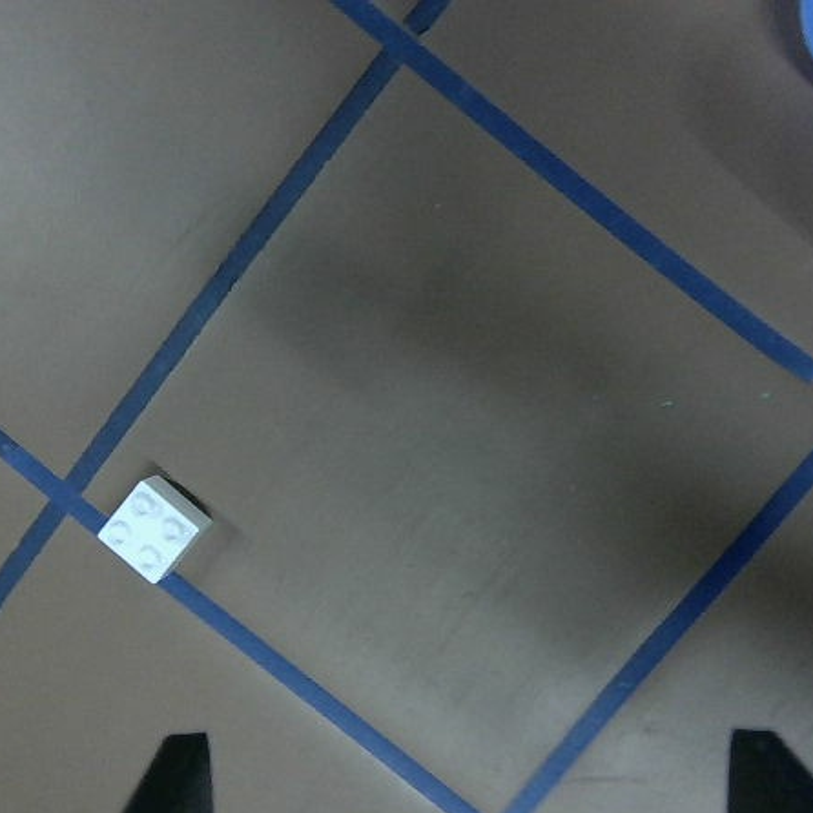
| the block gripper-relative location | 11.8 centimetres to the left, 0.1 centimetres up and 19.3 centimetres forward. |
